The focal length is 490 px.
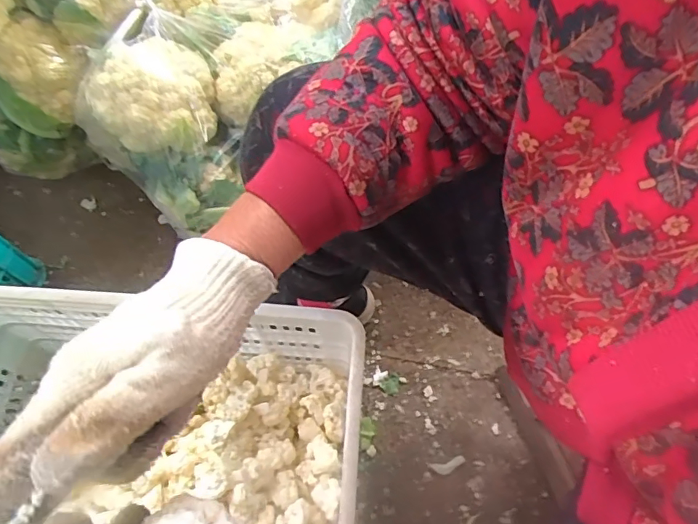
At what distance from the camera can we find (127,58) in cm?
64.9

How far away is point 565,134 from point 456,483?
653 millimetres

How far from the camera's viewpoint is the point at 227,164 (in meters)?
0.72

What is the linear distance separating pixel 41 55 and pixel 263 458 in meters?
0.70

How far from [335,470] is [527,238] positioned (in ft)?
1.60

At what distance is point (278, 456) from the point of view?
0.63m

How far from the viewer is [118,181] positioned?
973 mm

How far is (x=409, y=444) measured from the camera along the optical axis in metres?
0.76

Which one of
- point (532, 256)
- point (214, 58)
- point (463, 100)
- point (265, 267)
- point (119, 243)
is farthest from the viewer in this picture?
point (119, 243)

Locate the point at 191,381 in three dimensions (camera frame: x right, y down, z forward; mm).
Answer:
(-77, 58, 242)

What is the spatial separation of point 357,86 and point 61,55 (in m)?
0.70

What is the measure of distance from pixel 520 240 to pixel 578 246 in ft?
0.15

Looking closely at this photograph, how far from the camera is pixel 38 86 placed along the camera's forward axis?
78.2 centimetres

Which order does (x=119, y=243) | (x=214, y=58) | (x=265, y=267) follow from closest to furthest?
1. (x=265, y=267)
2. (x=214, y=58)
3. (x=119, y=243)

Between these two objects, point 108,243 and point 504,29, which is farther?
point 108,243

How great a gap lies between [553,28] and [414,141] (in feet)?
0.42

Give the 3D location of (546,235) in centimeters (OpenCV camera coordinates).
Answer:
(9.3, -1.3, 23.4)

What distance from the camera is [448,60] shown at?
1.004 ft

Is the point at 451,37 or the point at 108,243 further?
the point at 108,243

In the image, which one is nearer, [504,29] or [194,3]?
[504,29]

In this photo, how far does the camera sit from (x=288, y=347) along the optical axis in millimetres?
705

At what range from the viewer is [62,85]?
0.79 metres

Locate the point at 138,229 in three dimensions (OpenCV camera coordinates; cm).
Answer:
(-39.3, -6.1, 92.0)
